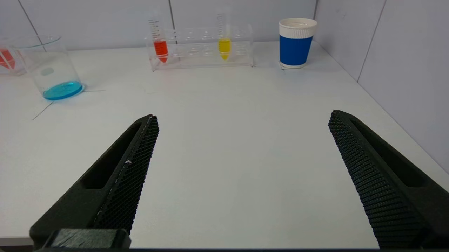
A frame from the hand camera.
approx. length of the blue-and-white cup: 0.109 m
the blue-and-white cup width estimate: 0.063 m
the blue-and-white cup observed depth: 0.445 m
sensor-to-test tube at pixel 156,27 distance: 0.490 m
